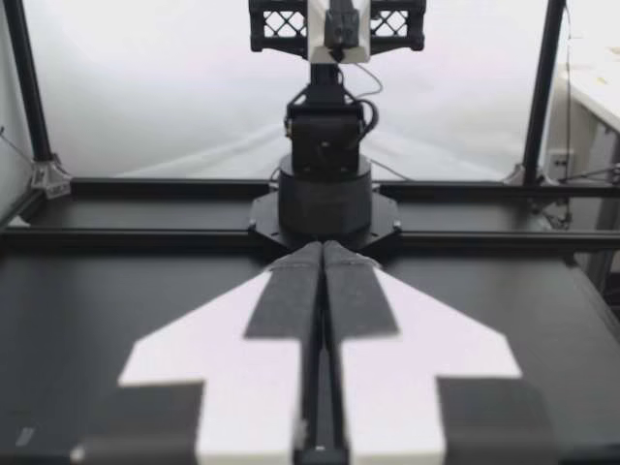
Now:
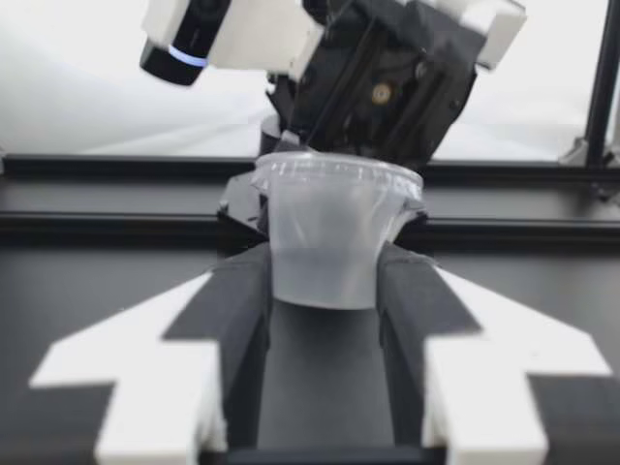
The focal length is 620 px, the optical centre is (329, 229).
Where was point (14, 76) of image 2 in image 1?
[73, 114]
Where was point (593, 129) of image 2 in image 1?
[528, 157]
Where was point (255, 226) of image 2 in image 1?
[277, 239]
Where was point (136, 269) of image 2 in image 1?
[194, 273]
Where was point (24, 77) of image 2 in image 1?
[81, 115]
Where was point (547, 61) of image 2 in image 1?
[496, 101]
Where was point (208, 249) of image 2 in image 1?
[243, 257]
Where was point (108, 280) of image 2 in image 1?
[176, 281]
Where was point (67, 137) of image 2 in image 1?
[113, 160]
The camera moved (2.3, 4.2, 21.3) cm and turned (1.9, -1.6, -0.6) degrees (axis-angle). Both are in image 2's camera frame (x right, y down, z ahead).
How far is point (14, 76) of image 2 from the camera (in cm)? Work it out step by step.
Same point in image 1: (73, 114)
Lens distortion: small
Without the rotation = (73, 114) rotated by (-1.9, 1.6, 0.6) degrees = (95, 134)
Disparity in x = 95 − 14 = 81 px
Pixels from centre = 95 − 329 = -234 px
Depth = (focal length × move right − pixels from centre × move ahead) / disparity = (620 × 2.3 − (-234) × 21.3) / 81 = (1426 − (-4984.2)) / 81 = 6410.2 / 81 = 79.1 cm
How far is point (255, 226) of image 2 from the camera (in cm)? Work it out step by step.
Same point in image 1: (277, 239)
Lens distortion: small
Without the rotation = (277, 239) rotated by (-1.9, 1.6, 0.6) degrees = (294, 259)
Disparity in x = 294 − 255 = 39 px
Pixels from centre = 294 − 329 = -35 px
Depth = (focal length × move right − pixels from centre × move ahead) / disparity = (620 × 2.3 − (-35) × 21.3) / 39 = (1426 − (-745.5)) / 39 = 2171.5 / 39 = 55.7 cm
